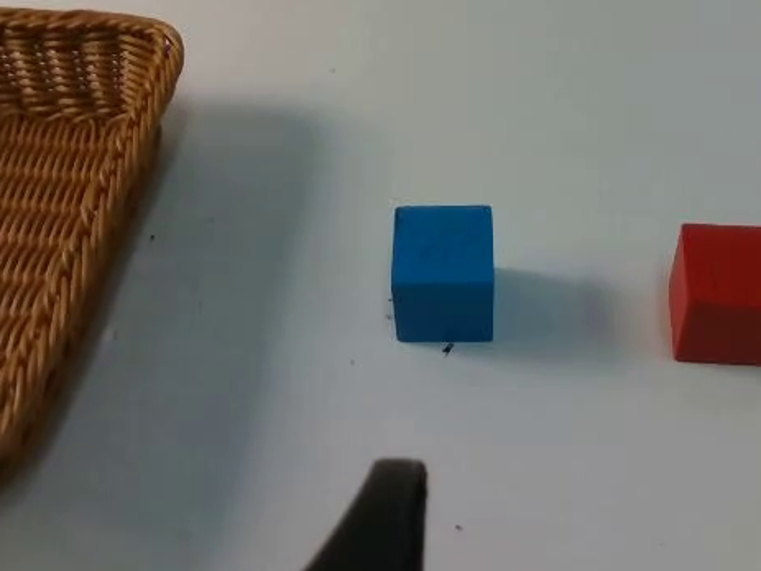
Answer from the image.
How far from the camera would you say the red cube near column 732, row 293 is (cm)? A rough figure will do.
46 cm
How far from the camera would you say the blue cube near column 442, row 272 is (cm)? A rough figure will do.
47 cm
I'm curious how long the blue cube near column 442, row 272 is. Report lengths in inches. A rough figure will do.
3 in
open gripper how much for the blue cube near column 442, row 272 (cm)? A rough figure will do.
5 cm
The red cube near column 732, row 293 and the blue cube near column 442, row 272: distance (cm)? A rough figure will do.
13 cm
